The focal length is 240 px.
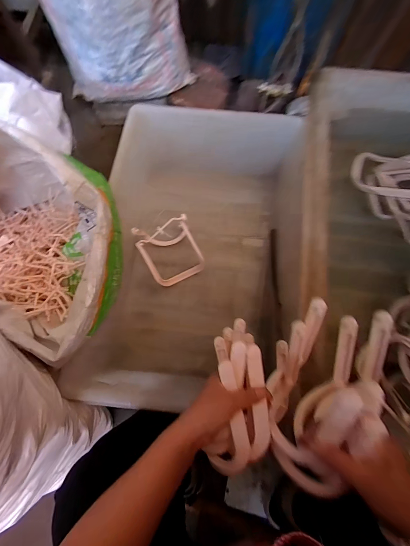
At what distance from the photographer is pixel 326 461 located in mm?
277

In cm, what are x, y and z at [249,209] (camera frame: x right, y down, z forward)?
(17.3, -24.4, 92.7)

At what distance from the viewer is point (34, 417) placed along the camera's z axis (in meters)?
0.359

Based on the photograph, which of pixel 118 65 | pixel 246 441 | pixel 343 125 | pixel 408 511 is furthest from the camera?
pixel 343 125

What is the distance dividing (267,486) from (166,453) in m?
0.576

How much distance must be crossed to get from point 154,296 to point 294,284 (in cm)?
48.5

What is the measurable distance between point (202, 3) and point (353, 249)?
1.192m

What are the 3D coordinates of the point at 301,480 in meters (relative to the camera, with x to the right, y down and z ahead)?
(0.134, 0.288, 0.334)

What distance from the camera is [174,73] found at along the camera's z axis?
87.7 centimetres

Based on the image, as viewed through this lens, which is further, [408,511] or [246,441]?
[246,441]

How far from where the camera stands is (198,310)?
89.1 cm

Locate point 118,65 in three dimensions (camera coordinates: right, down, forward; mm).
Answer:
(-271, -654, 754)

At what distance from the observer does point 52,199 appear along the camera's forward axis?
740mm

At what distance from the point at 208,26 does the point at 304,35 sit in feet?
1.262

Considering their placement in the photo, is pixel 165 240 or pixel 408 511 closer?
pixel 408 511

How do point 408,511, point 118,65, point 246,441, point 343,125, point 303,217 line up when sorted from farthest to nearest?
point 343,125, point 118,65, point 303,217, point 246,441, point 408,511

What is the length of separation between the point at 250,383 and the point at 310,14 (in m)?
1.064

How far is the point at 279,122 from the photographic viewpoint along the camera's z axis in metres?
0.791

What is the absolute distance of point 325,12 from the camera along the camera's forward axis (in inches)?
28.56

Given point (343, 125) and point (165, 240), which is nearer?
point (165, 240)

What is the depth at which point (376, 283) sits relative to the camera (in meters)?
1.067

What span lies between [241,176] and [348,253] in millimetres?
754

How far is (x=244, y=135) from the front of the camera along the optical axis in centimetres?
81.5
